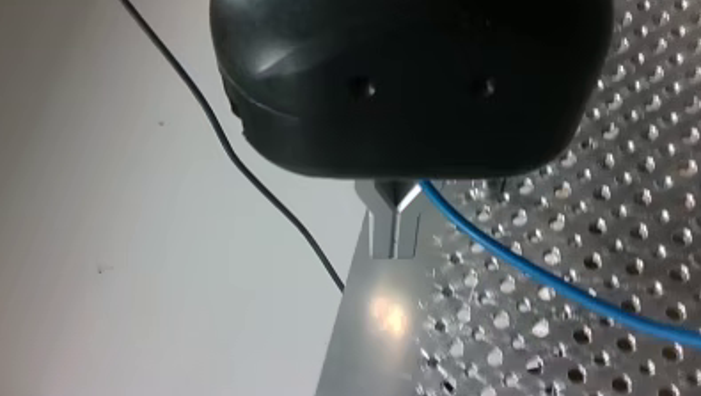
- From this vantage point, how far off is the surface at 105,114? (in m)
- 1.50 m
- ok so the surface at 187,20 and the surface at 217,318, which one is further away from the camera in this shot
- the surface at 187,20
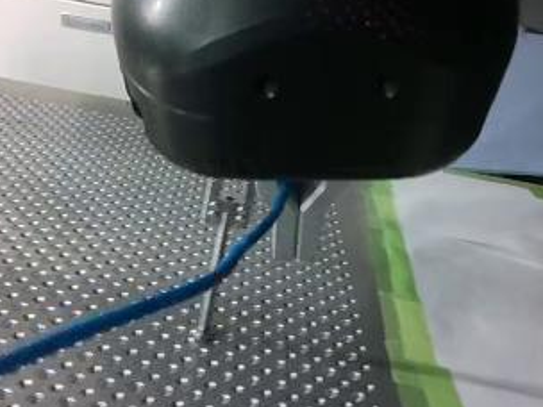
- From this vantage point, how far off is the surface at 527,381? (in m)
- 0.46 m
- ok so the surface at 308,265 and the surface at 91,361, which one is further away from the camera in this shot
- the surface at 308,265
